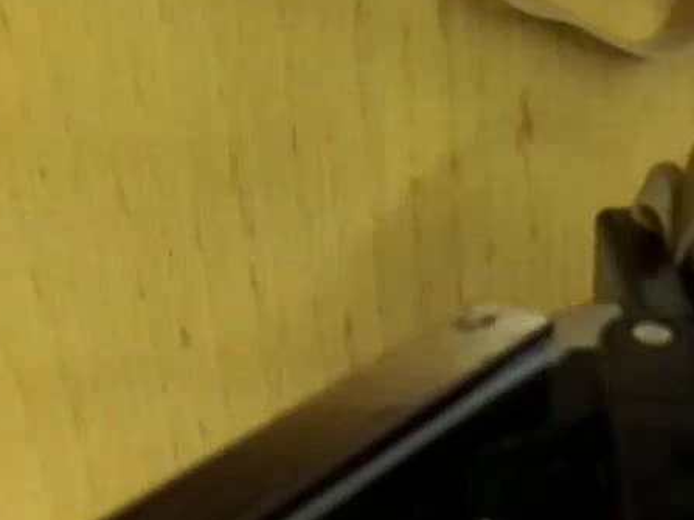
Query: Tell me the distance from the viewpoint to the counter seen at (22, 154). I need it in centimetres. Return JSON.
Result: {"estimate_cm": 22.1}
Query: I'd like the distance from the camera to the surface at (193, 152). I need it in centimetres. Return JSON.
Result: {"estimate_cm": 22.3}
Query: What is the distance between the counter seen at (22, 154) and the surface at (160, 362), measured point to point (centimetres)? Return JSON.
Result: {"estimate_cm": 5.3}
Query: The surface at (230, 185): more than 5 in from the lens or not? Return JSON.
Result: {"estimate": true}
